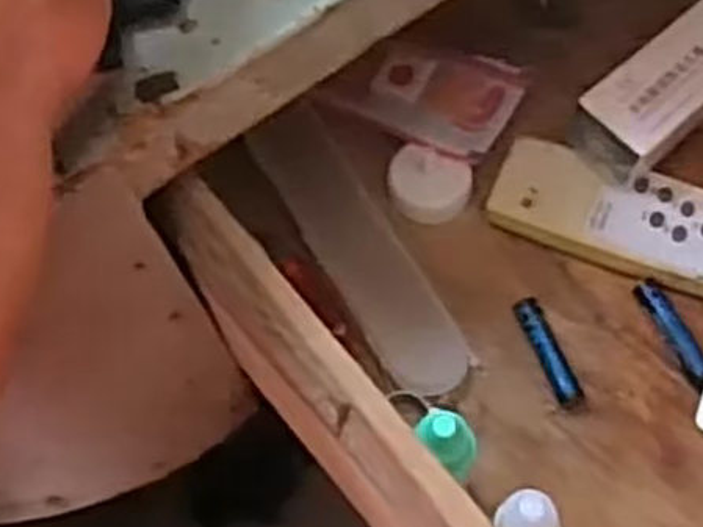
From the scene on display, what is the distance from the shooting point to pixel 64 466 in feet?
1.39

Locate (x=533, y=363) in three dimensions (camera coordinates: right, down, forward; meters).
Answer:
(0.065, 0.036, 0.397)

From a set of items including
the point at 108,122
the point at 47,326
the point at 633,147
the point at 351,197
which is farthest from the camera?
the point at 351,197

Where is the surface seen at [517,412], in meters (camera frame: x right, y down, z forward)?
(0.058, 0.052, 0.391)

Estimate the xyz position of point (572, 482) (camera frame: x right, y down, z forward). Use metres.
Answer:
(0.076, 0.076, 0.381)

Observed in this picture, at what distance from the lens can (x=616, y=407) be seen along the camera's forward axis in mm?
388

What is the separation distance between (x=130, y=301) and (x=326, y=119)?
4.93 inches

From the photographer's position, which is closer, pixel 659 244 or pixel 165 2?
pixel 165 2

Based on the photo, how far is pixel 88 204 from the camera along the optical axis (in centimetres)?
31.2

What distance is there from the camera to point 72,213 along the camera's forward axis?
0.31 metres

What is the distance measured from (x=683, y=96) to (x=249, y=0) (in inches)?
6.63

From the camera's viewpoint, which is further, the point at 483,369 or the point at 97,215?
the point at 483,369

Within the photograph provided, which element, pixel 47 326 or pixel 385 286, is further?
pixel 385 286

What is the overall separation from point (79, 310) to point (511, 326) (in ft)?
0.50

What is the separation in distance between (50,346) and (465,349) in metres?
0.14

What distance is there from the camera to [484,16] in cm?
45.6

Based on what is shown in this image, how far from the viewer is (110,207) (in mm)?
317

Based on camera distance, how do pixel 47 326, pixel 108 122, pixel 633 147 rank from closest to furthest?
1. pixel 108 122
2. pixel 47 326
3. pixel 633 147

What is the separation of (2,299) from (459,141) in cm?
20.2

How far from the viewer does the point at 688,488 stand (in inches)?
14.81

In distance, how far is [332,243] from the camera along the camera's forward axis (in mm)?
420

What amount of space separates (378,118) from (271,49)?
127 millimetres

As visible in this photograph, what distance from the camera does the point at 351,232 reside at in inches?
16.64
